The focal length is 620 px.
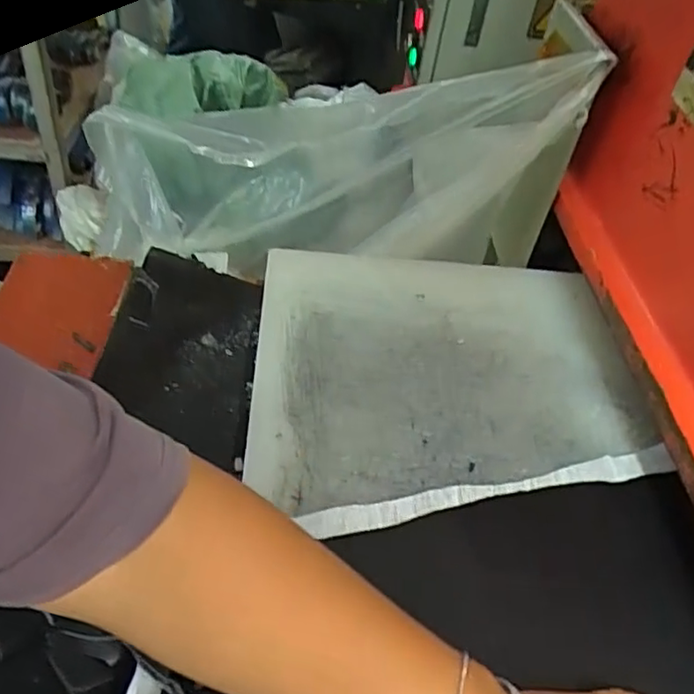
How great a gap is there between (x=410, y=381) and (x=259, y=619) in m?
0.282

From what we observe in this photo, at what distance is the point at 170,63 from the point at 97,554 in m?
1.106

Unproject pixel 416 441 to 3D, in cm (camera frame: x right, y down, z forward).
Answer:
(5.4, 7.5, 49.2)

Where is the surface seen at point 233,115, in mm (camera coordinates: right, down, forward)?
(-122, -249, 673)

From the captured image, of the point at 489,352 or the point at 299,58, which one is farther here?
the point at 299,58

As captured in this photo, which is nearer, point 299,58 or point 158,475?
point 158,475

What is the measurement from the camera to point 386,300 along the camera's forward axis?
60.5cm

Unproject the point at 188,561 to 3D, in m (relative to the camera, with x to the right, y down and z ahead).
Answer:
(-0.072, 0.096, 0.281)

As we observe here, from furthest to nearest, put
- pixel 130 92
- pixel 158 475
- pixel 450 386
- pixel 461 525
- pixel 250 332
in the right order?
pixel 130 92 → pixel 250 332 → pixel 450 386 → pixel 461 525 → pixel 158 475

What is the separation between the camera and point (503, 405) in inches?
20.61

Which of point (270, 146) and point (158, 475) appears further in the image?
point (270, 146)

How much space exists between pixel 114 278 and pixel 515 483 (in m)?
0.405

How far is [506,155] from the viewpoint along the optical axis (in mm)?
622

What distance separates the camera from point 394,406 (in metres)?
0.513

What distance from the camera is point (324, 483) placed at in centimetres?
45.7

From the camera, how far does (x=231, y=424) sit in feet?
1.755

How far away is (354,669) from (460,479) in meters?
0.202

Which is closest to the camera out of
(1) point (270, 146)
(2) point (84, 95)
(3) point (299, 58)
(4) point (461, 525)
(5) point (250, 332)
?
(4) point (461, 525)

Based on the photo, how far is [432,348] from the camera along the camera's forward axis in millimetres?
568

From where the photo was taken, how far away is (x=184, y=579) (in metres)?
0.280

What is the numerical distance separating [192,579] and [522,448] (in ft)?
0.992

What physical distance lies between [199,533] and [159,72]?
3.594 feet

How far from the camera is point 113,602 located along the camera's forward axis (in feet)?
0.922
